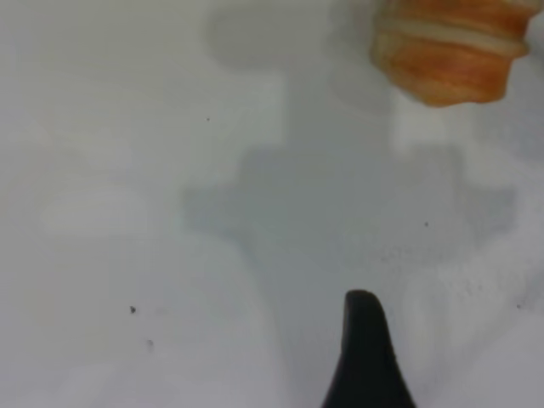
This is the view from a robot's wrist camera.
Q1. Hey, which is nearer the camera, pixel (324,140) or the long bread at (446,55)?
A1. long bread at (446,55)

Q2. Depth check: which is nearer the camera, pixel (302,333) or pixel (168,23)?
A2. pixel (168,23)

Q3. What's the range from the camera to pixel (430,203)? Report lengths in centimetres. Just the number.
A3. 25.0

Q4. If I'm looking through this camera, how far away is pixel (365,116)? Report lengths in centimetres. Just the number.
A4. 24.1

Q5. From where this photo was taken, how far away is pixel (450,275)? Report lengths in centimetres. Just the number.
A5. 25.8

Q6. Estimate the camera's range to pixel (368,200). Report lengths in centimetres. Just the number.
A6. 25.1

